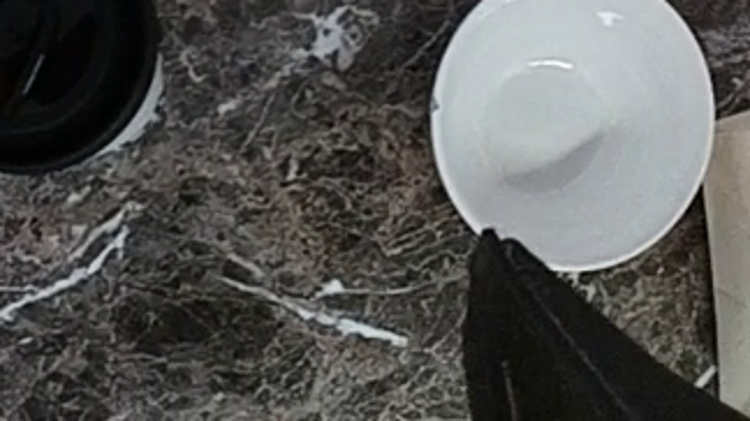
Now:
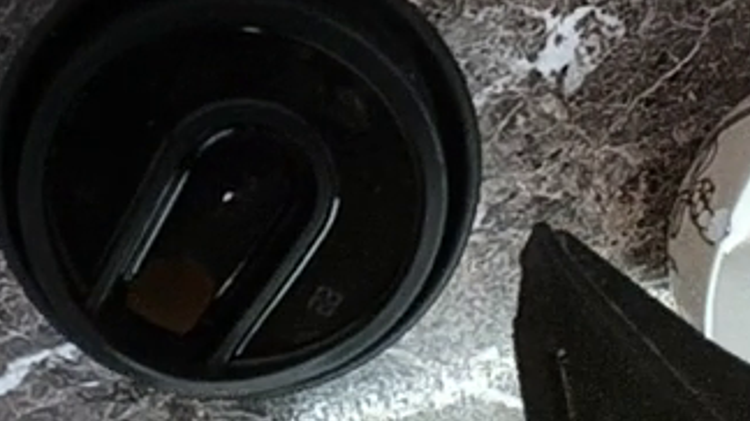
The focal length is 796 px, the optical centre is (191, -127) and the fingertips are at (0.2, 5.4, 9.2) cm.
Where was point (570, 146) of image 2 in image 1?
[355, 108]
